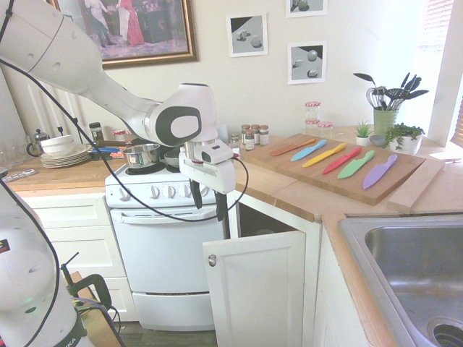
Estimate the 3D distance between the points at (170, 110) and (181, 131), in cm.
4.9
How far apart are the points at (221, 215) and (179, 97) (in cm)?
32.7
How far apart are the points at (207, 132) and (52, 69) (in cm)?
33.0
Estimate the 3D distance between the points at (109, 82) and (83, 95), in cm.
7.3
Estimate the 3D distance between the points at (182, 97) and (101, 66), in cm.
17.5
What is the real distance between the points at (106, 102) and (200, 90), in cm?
20.1
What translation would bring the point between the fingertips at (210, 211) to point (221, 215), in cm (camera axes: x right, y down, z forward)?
3.2, 0.7, -3.6
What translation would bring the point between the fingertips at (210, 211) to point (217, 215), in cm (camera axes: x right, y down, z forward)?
2.3, 0.4, -4.6
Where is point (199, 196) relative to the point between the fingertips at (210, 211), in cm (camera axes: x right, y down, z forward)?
-3.2, -4.2, 1.1
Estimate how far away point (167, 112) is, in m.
0.585
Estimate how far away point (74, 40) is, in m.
0.430
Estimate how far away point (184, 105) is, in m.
0.615
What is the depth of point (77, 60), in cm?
43.7
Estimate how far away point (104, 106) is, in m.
0.604
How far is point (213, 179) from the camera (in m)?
0.703
